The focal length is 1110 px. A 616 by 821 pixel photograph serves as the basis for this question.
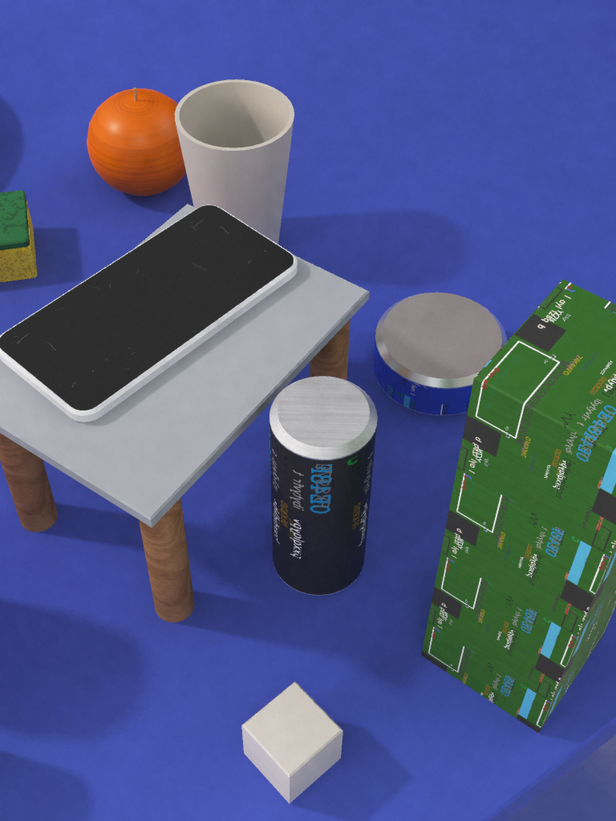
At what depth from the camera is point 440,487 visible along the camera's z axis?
68.0 cm

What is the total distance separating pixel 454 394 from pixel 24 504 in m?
0.268

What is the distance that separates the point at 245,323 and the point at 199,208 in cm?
9.1

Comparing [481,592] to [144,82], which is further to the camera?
[144,82]

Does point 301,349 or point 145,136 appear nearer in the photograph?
point 301,349

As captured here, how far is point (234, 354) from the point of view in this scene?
589mm

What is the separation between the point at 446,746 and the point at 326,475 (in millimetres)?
159

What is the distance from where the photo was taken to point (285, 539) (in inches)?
23.49

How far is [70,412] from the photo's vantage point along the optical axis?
1.817 feet

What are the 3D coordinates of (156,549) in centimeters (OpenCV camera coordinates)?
(-7.7, 7.0, 56.3)

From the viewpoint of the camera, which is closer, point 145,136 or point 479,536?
point 479,536

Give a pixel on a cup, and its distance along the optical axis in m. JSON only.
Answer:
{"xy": [237, 170], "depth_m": 0.721}

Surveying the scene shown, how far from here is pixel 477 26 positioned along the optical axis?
39.96 inches

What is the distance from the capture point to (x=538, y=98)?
3.096ft

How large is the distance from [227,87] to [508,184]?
0.796 ft

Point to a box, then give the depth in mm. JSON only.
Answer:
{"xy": [532, 512], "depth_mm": 463}

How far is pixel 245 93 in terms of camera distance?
76.0 centimetres

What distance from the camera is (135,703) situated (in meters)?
0.588

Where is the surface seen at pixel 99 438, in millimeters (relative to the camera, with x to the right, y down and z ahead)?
(-103, 14, 551)
